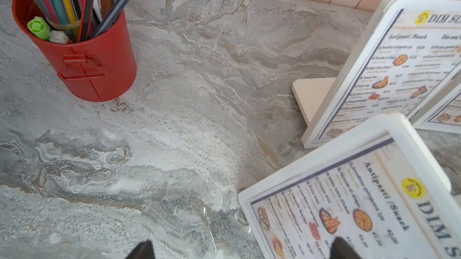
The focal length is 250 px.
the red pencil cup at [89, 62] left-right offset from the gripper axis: left 15 centimetres
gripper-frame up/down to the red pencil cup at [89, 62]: up 1 centimetre
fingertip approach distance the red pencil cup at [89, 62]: 18 centimetres
